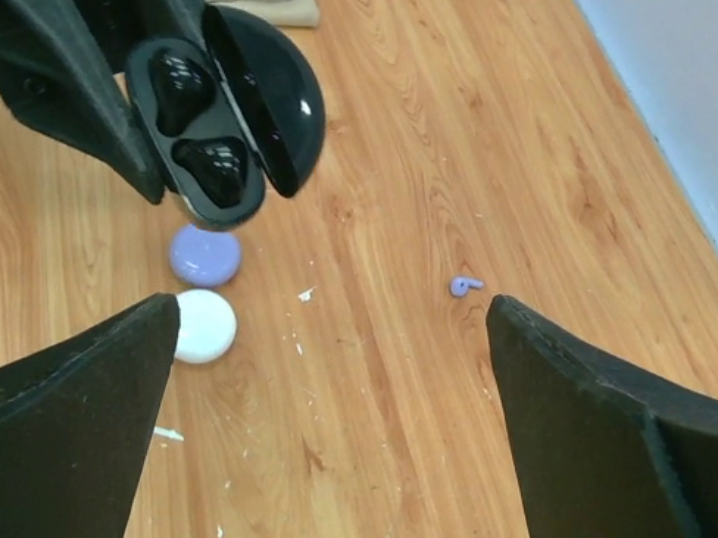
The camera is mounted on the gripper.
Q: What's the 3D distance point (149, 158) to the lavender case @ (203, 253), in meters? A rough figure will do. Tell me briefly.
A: It comes to 0.26 metres.
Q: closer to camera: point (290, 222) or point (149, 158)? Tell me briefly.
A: Point (149, 158) is in front.
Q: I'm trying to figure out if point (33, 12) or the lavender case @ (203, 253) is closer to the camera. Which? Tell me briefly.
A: Point (33, 12) is closer to the camera.
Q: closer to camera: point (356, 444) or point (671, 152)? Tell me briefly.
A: Point (356, 444) is closest.
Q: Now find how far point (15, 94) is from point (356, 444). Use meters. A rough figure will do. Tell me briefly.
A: Around 0.30 metres, point to point.
